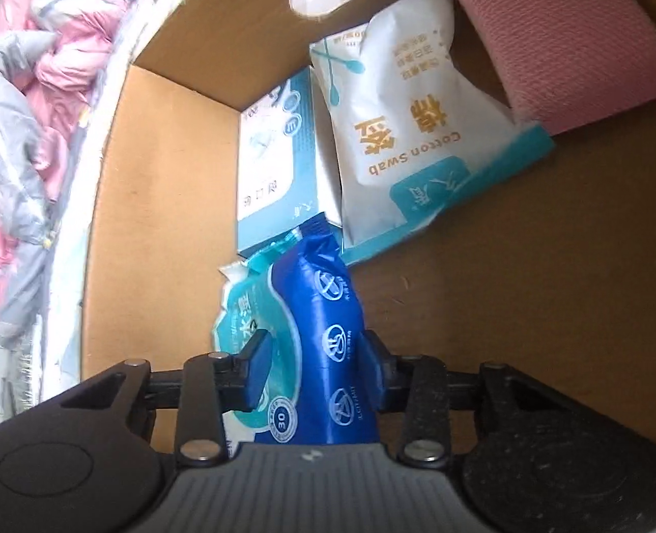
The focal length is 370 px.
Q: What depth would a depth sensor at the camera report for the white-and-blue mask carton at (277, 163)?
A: About 21.3 cm
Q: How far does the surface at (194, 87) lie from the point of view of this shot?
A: About 22.8 cm
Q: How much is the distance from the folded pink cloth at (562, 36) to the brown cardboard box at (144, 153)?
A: About 21.4 cm
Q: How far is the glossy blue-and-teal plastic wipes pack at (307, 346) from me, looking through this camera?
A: About 14.1 cm
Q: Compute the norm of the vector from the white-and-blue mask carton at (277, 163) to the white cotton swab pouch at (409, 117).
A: About 8.8 cm
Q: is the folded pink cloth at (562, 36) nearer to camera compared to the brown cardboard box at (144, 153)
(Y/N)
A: Y
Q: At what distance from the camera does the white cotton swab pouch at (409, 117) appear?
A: About 15.4 cm
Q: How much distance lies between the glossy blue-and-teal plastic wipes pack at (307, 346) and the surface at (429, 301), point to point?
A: About 5.9 cm
